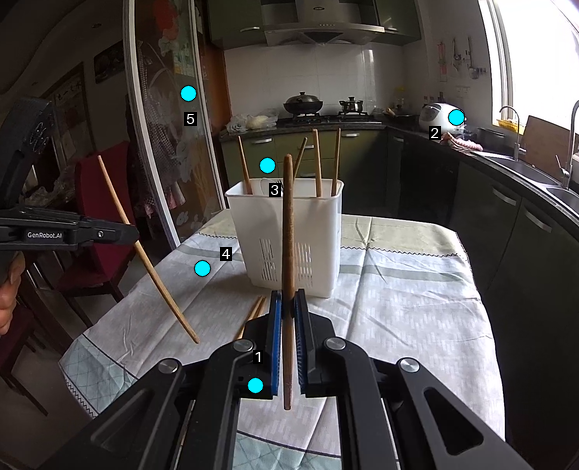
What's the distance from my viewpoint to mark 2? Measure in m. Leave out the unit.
1.121
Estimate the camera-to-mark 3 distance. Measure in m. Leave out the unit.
1.781
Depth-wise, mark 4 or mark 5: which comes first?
mark 4
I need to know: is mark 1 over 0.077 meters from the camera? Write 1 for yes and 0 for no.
0
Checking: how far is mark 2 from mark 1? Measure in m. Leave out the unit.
1.721
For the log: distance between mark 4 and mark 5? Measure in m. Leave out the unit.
1.223
